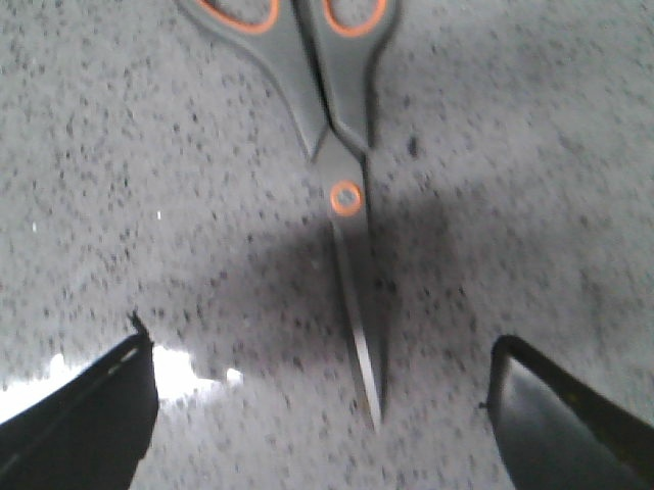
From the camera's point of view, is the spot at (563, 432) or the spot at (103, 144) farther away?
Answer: the spot at (103, 144)
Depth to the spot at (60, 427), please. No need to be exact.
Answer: ~76 millimetres
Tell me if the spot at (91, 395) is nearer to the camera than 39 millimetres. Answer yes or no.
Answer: no
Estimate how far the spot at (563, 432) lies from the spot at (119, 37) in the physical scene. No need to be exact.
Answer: ~182 millimetres
